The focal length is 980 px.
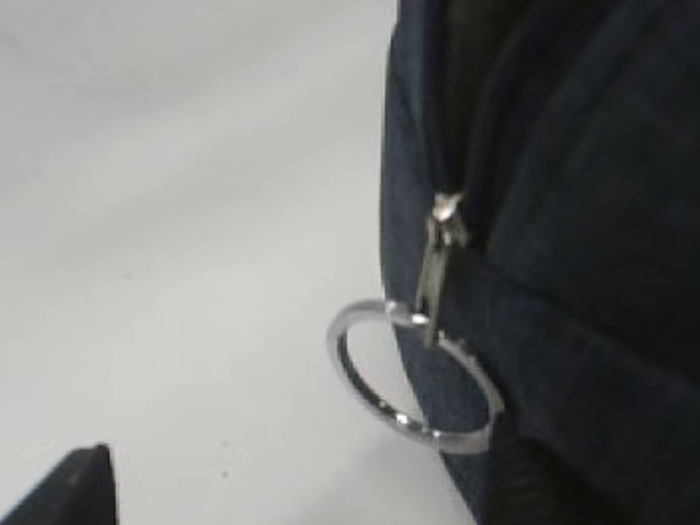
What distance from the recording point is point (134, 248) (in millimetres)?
249

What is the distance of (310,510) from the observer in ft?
0.657

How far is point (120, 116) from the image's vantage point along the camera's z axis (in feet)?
0.935

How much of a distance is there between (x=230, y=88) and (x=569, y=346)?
7.78 inches

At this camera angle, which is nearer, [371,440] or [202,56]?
[371,440]

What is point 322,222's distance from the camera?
0.838 feet

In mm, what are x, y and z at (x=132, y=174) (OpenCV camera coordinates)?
(-60, -24, 268)

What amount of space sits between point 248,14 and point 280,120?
0.181 feet

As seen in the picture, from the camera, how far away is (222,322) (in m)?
0.233

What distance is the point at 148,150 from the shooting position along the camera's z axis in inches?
10.81

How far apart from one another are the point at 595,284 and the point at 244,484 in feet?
0.383

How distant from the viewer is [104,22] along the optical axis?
317 millimetres

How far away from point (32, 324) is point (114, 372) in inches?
1.04

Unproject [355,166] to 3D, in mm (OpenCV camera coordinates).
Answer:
(2, -26, 269)

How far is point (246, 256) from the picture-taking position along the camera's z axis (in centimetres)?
24.7

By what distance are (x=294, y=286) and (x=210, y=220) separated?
0.032 m

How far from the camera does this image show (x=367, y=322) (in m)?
0.229

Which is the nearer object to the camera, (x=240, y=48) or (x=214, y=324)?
(x=214, y=324)

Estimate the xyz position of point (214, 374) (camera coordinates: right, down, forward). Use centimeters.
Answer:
(-3.1, 2.6, 22.3)

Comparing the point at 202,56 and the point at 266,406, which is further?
the point at 202,56

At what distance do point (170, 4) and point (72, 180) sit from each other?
8.6 cm
